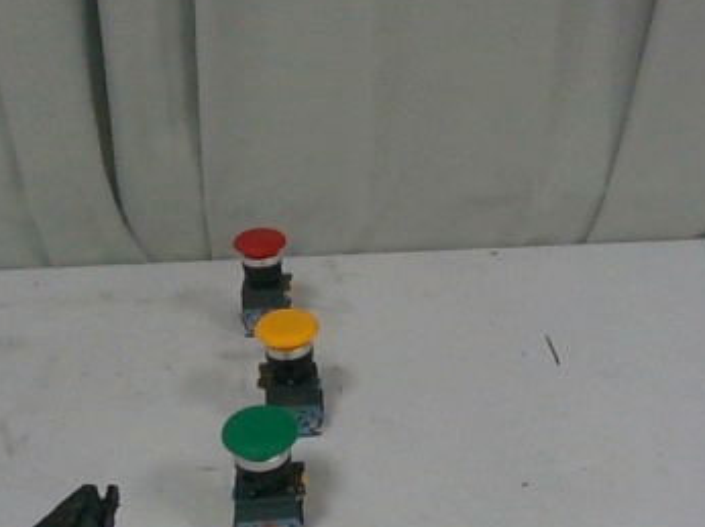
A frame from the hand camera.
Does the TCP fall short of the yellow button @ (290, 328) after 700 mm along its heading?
no
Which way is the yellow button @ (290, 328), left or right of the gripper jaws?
left
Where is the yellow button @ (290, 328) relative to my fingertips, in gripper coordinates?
left 41 mm, then down 182 mm, then forward 333 mm
